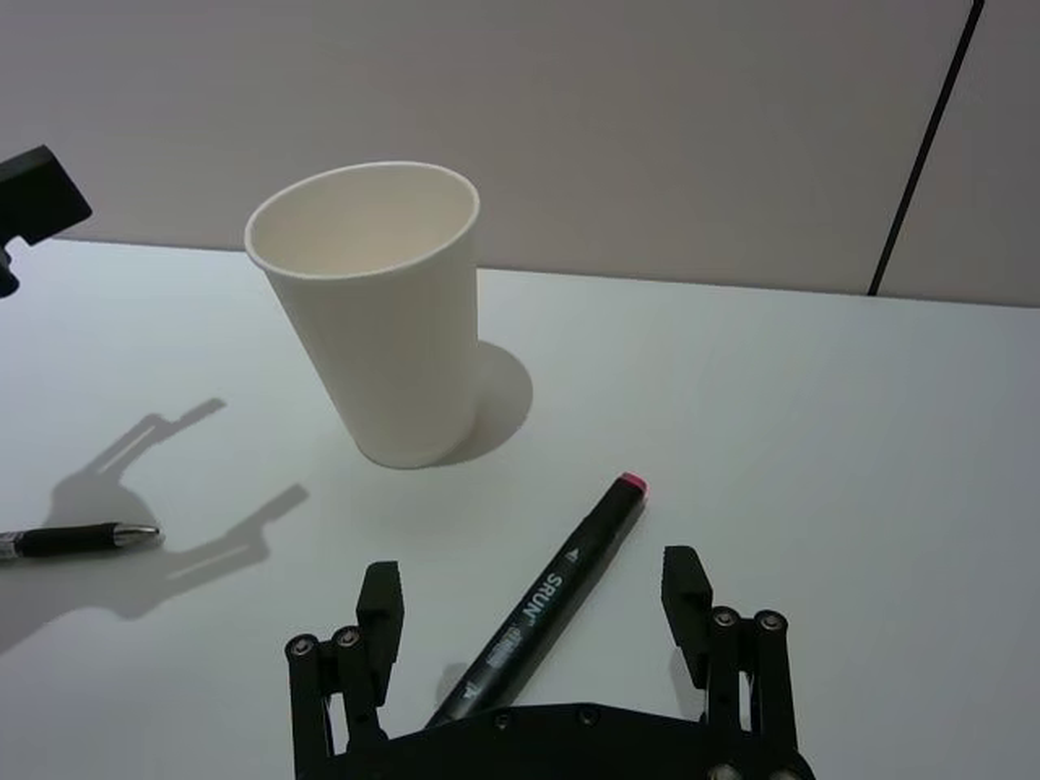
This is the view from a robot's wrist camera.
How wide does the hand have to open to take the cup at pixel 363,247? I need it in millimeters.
The cup at pixel 363,247 measures 74 mm across.

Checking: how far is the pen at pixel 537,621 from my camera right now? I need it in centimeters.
The distance between the lens and the pen at pixel 537,621 is 22.5 cm.

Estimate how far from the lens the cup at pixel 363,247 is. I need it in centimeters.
The camera is separated from the cup at pixel 363,247 by 29.0 cm.

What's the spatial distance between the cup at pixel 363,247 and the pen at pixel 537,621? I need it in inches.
The cup at pixel 363,247 and the pen at pixel 537,621 are 7.0 in apart.

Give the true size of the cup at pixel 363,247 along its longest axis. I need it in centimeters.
The longest measurement of the cup at pixel 363,247 is around 12.5 cm.

